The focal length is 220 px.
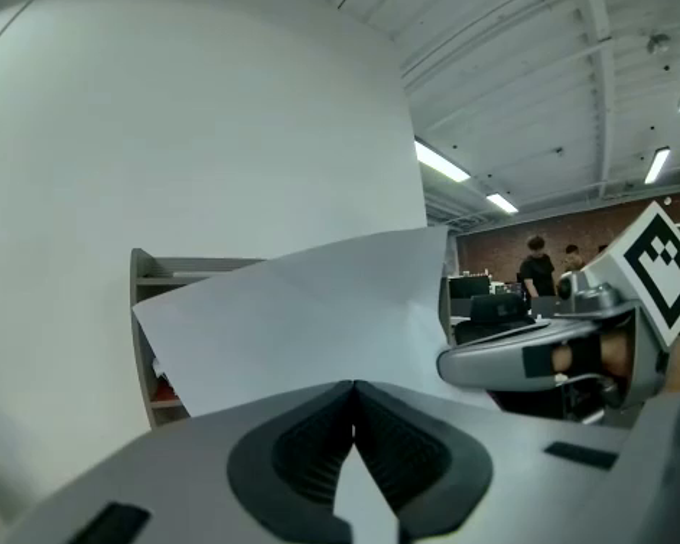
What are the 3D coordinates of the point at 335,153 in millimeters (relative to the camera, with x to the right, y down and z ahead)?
(-18, -406, 694)

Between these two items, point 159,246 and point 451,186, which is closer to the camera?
point 159,246

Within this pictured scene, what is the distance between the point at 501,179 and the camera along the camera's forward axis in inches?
114.43

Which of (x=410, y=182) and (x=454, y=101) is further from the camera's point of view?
(x=454, y=101)

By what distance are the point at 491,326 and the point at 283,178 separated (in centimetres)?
128.0

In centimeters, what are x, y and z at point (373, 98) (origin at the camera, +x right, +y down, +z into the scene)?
(14.1, -79.4, 83.7)

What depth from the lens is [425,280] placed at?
0.16 metres

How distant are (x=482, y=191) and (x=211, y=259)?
4.05 m

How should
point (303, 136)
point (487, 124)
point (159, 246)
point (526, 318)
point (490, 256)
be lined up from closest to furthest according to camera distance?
1. point (159, 246)
2. point (303, 136)
3. point (526, 318)
4. point (487, 124)
5. point (490, 256)

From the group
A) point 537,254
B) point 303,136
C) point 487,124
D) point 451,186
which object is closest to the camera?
point 303,136

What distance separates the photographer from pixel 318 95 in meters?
0.68

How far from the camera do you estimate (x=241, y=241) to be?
0.52 meters

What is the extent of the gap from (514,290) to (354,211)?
8.494 ft

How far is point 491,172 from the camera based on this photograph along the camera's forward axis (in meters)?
2.74

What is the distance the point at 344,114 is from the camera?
73.6cm

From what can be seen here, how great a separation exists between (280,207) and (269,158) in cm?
15.2

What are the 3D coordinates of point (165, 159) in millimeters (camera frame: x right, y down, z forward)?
(-433, -276, 428)

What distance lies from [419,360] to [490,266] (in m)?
5.46

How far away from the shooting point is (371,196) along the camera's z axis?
0.76 metres

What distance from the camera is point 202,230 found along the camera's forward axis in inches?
18.60

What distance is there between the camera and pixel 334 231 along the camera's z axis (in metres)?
0.66

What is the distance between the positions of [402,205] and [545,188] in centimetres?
430.0

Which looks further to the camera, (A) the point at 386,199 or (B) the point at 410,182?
(B) the point at 410,182
